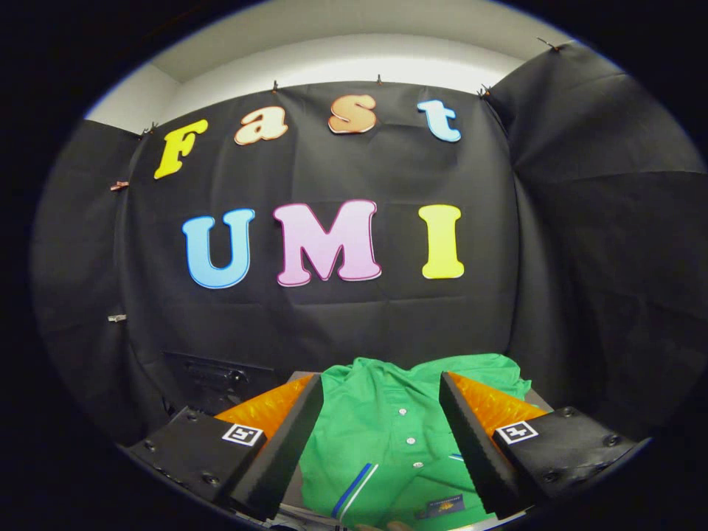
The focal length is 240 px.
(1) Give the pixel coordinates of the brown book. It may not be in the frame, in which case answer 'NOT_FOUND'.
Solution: NOT_FOUND
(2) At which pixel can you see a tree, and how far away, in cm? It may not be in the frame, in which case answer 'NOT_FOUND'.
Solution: NOT_FOUND
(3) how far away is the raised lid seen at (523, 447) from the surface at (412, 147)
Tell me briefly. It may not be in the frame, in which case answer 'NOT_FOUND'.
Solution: NOT_FOUND
(4) Locate a green shirt and estimate the distance from the camera (cm). It may not be in the frame, in which case answer 'NOT_FOUND'.
Solution: (389, 435), 18.2 centimeters
